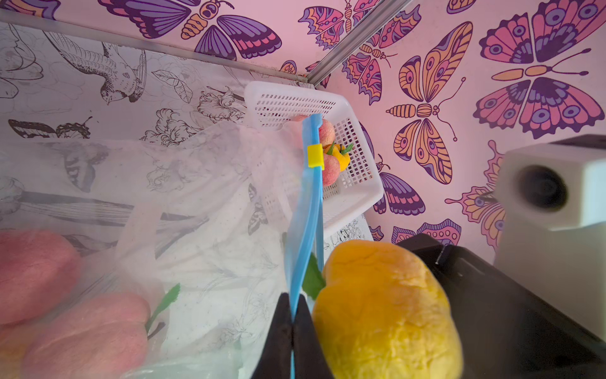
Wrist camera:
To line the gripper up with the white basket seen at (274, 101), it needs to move 3.4 cm left.
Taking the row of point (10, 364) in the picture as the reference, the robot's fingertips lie above it.
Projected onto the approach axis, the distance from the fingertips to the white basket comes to 36.1 cm.
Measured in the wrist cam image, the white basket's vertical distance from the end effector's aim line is 3.9 cm up.
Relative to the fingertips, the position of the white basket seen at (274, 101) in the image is higher.
